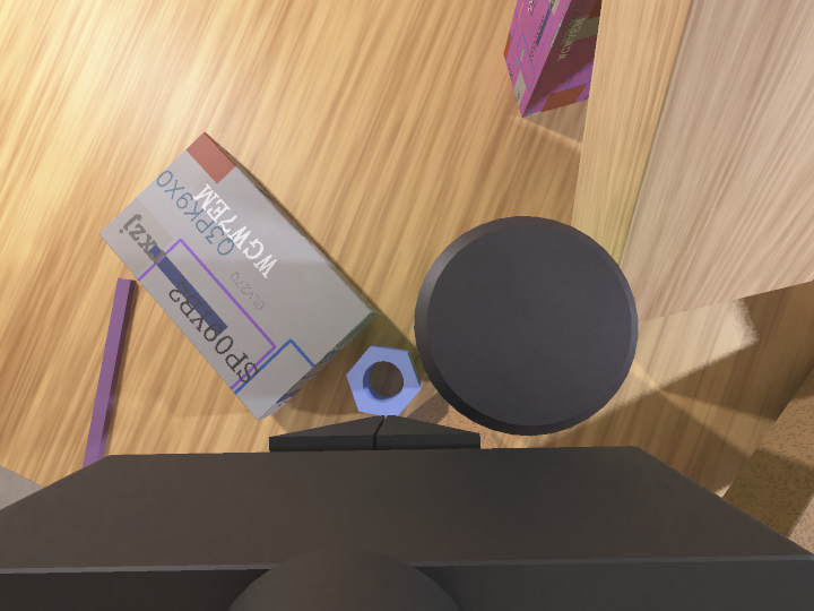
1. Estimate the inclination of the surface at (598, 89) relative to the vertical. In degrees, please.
0
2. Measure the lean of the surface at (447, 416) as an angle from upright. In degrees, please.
57
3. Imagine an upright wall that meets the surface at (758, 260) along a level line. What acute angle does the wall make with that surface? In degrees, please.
41
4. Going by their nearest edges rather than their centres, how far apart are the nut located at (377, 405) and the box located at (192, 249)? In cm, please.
1.3
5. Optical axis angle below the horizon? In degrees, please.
84
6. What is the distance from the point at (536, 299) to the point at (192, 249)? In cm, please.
20.3
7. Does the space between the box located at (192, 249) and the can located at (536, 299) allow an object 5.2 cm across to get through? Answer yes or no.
no
